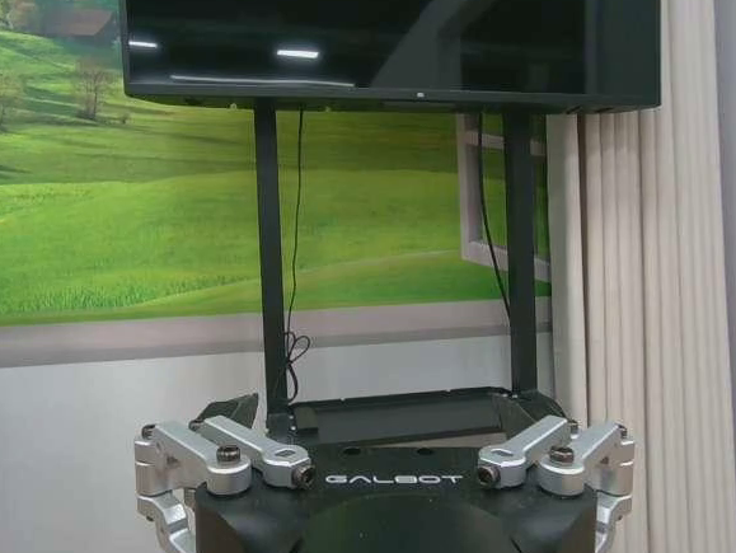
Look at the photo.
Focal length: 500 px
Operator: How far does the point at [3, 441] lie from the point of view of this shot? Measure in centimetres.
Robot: Somewhere near 97.7 cm.
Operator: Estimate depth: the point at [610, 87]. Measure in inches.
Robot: 37.0 in, roughly.
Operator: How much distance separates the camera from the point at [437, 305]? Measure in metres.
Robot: Roughly 1.126 m.
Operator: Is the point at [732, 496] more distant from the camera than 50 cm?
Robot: Yes
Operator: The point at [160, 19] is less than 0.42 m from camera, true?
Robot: No
